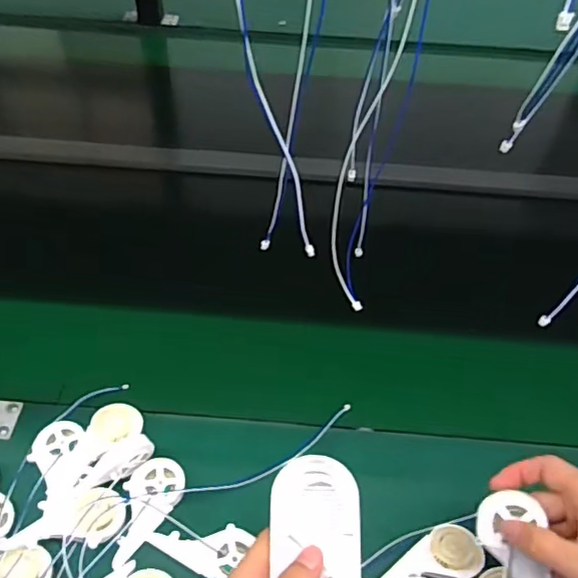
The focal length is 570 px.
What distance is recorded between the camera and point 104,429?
19.43 inches

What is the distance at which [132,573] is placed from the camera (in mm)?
404

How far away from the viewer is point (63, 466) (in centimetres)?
46.4

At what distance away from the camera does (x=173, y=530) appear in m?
0.434

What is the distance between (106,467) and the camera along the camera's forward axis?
17.91 inches

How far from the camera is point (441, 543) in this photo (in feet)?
1.436

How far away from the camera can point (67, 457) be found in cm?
47.0

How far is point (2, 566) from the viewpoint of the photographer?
1.295 ft

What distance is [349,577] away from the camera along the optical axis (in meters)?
0.315
